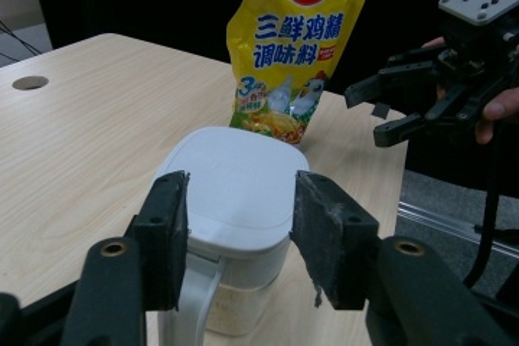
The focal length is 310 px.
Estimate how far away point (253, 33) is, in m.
0.297
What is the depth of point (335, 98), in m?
0.493
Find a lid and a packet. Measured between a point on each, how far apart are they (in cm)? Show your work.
Lid: pixel (242, 165), depth ≈ 16.7 cm
Packet: pixel (287, 33), depth ≈ 29.4 cm
Gap in the image plane ≈ 13.8 cm
Depth gap = 29.4 − 16.7 = 12.7 cm
Straight-line distance = √(gap in the image plane² + depth gap²) = √(13.8² + 12.7²) = 18.8 cm
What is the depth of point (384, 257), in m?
0.066
